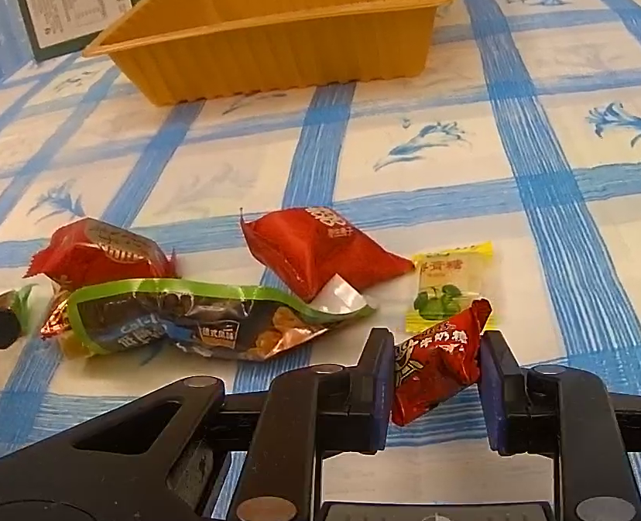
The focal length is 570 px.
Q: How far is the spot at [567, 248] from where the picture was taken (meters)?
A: The camera is 0.218 meters from the spot at [567, 248].
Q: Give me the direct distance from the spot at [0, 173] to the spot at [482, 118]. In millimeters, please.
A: Straight line: 375 millimeters.
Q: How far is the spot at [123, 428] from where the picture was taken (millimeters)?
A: 83 millimeters, roughly.
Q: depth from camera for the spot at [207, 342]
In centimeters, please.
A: It's roughly 20.6 centimeters from the lens.
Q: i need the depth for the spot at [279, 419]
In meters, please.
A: I'd estimate 0.082 meters.
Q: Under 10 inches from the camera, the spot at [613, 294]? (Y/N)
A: Y
